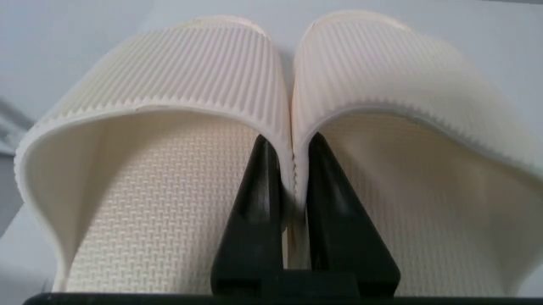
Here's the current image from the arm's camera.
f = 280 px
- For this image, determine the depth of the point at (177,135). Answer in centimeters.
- I'd estimate 13.5 centimeters.
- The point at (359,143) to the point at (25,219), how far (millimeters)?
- Approximately 222 millimeters.
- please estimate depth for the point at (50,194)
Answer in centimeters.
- Approximately 10.9 centimeters.
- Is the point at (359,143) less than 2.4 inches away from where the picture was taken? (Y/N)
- N
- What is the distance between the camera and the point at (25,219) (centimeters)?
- Maybe 18.6 centimeters.
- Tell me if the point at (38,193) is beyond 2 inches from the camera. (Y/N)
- Y
